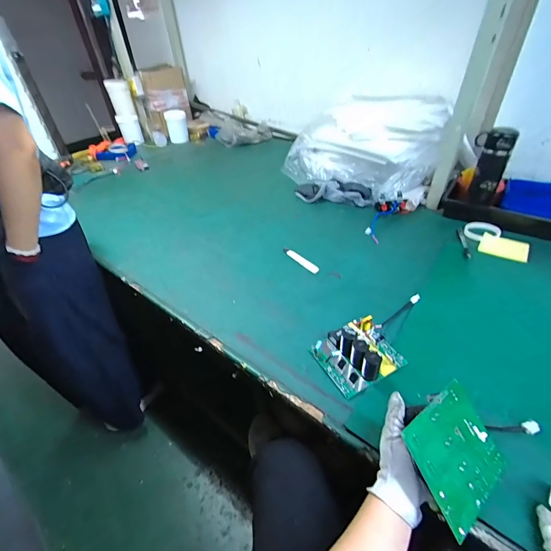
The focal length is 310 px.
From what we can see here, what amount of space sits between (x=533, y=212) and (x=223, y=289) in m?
0.97

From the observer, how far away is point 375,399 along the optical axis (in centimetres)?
50.6

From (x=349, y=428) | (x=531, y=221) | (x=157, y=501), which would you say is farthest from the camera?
(x=157, y=501)

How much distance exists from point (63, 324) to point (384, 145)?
3.951 ft

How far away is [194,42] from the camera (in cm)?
181.5

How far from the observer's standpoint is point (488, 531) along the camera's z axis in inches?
14.75

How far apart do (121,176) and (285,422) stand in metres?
1.31

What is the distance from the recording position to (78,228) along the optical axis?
0.83 metres

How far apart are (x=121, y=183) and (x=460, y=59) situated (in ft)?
4.50

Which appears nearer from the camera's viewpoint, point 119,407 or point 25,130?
point 25,130

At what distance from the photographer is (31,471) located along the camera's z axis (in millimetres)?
1112

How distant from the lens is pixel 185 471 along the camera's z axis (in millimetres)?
1096

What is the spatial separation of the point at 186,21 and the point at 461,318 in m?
2.11

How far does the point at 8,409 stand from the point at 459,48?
6.860ft

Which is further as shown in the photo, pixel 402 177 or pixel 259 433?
pixel 402 177

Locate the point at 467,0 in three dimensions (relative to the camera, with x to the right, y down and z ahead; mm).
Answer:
(488, -699, 775)

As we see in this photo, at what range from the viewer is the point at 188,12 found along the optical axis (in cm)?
172.6

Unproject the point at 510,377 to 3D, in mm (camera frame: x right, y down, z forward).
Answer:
(654, 284, 849)

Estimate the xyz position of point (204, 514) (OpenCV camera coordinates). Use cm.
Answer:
(-23.5, 78.6, 100.4)

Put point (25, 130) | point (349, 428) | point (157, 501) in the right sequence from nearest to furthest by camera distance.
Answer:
point (349, 428), point (25, 130), point (157, 501)

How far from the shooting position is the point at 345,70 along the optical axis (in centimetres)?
140.4

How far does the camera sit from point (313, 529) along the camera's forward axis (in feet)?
1.47

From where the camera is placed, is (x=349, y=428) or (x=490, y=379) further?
(x=490, y=379)
